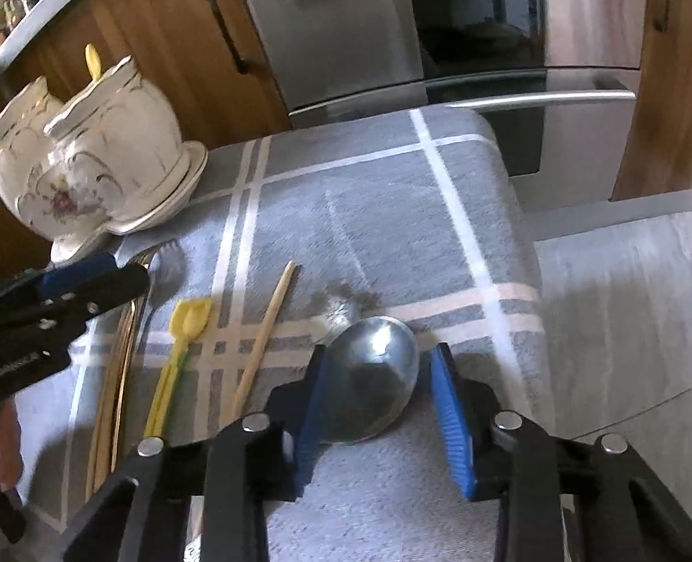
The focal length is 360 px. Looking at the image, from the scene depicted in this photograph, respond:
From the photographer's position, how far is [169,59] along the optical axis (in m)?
0.39

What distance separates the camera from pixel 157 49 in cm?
36.9

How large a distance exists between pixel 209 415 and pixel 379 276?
3.96 inches

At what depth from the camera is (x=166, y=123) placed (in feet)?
0.67

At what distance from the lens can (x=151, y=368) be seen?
0.17 m

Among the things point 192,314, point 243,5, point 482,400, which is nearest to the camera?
point 482,400

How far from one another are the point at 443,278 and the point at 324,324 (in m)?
0.06

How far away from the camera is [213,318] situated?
0.575 feet

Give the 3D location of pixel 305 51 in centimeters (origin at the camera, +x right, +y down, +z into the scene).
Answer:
(-6.1, -30.3, 40.0)

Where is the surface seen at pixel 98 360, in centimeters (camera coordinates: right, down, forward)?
(-15.9, 5.1, 18.3)

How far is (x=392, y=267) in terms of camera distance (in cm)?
16.2

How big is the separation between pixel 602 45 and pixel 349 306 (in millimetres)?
566

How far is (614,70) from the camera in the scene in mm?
370

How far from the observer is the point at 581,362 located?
55.8 centimetres

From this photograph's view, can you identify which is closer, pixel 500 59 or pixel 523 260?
pixel 523 260

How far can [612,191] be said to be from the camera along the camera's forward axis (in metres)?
0.57

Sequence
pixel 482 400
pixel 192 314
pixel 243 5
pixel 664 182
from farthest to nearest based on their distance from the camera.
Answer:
pixel 664 182 → pixel 243 5 → pixel 192 314 → pixel 482 400

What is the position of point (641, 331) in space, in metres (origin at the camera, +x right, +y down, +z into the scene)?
(0.600, 0.111, 0.537)

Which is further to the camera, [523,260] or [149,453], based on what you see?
[523,260]

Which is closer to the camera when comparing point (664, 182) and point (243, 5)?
point (243, 5)

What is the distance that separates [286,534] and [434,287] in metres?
0.12

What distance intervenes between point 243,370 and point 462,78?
47.6 cm

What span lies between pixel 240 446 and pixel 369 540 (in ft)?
0.22
